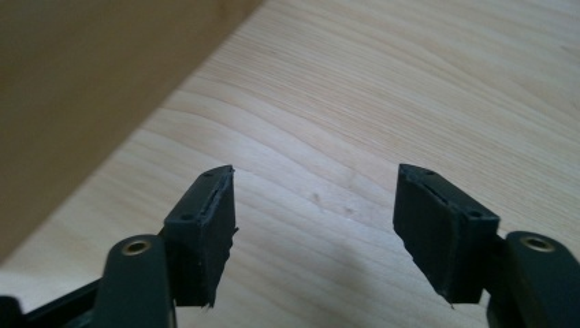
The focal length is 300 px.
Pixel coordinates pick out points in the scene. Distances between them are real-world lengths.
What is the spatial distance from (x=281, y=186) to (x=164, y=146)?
6.0 centimetres

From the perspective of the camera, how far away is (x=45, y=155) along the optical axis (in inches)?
4.42

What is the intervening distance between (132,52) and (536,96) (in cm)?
22.4

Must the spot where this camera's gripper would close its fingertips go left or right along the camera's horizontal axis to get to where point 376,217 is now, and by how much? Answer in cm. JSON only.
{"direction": "right", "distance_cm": 3.0}

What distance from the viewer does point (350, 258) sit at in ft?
0.404

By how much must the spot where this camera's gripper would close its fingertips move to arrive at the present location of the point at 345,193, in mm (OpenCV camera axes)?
(17, 7, 26)

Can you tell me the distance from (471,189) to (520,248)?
93mm

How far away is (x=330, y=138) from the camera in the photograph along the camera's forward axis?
153 millimetres

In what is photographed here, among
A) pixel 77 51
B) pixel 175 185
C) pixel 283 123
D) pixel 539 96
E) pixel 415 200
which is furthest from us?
pixel 539 96

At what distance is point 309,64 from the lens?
7.08 inches

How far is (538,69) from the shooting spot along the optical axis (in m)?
0.193

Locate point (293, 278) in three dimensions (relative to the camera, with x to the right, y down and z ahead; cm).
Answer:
(0.2, 4.5, 11.8)

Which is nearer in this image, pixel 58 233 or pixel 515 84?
pixel 58 233

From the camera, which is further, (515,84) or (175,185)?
(515,84)

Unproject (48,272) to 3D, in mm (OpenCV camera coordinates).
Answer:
(-92, 41, 112)

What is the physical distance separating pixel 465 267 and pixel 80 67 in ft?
0.457

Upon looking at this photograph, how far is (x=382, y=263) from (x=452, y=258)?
5.8cm

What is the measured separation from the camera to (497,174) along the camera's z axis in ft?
0.490

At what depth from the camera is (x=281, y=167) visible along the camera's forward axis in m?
0.143

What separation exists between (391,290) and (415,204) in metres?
0.052

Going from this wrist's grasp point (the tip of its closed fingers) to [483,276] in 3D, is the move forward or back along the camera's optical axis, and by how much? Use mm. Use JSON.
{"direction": "back", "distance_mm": 44}

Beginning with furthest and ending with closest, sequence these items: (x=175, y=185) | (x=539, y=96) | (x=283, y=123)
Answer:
(x=539, y=96) → (x=283, y=123) → (x=175, y=185)

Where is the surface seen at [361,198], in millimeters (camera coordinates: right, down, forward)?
(33, 16, 137)

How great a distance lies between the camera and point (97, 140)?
5.10 inches

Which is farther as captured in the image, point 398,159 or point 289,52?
point 289,52

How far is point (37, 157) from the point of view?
0.110 m

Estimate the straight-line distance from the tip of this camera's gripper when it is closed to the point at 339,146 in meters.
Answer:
0.045
